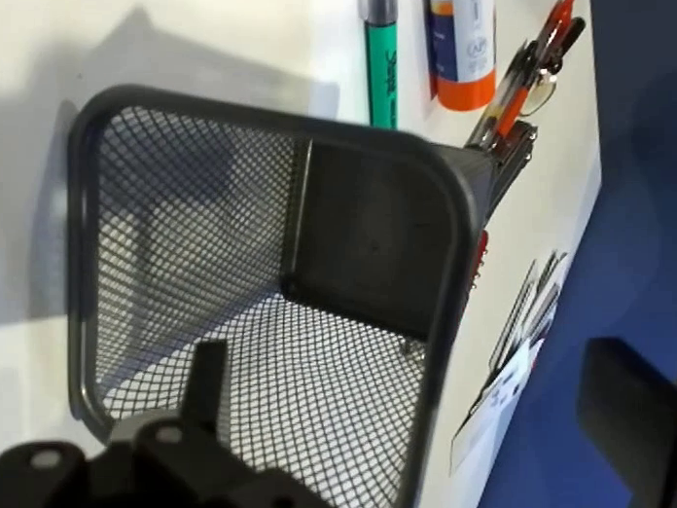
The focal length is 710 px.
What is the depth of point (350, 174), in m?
0.255
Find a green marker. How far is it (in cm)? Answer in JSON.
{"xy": [377, 21], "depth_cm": 26.9}
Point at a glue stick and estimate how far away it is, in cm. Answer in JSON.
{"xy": [464, 87], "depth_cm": 33.0}
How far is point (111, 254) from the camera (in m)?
0.197
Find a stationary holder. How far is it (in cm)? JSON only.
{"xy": [273, 228], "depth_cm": 26.1}
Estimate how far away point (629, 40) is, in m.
0.860
